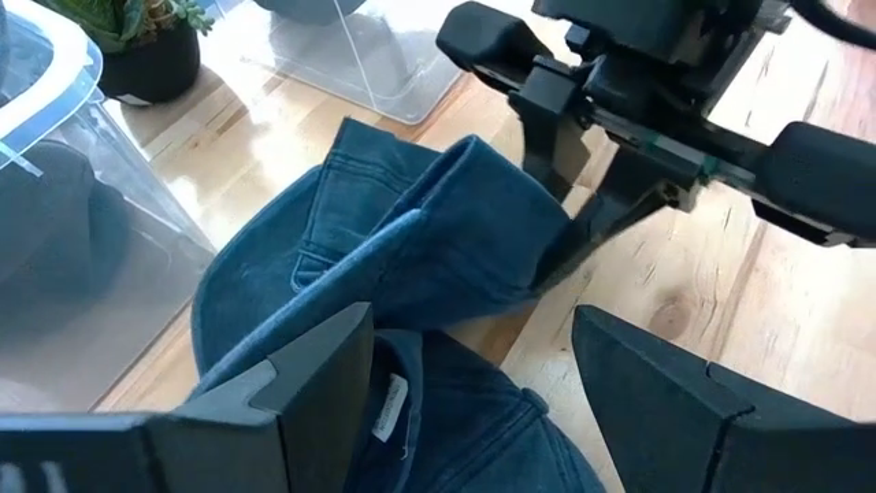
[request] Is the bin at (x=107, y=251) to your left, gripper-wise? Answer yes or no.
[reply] Yes.
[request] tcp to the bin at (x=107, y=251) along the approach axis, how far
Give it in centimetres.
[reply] 14.4 centimeters.
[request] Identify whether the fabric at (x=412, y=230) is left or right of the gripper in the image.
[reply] Left.
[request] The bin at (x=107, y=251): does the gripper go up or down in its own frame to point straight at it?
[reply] Down.
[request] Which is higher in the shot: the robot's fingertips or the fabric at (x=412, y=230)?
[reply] The fabric at (x=412, y=230).
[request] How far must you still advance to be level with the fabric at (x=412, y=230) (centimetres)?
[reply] 5.9 centimeters.
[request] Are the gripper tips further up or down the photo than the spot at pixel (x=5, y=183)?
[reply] Down.
